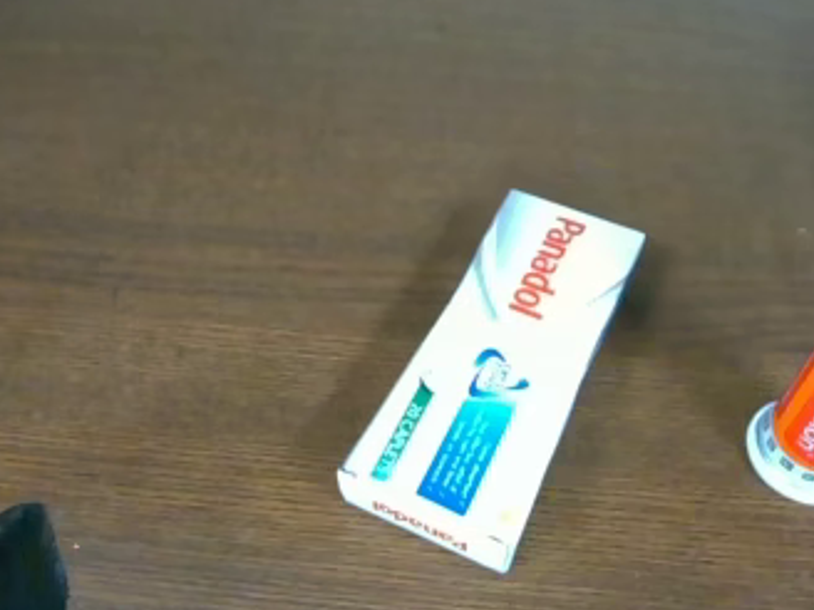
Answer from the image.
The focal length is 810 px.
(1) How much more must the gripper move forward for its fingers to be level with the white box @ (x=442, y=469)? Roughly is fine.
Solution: approx. 0.10 meters
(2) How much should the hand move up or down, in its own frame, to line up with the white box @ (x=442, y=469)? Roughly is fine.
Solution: down by 0.07 meters
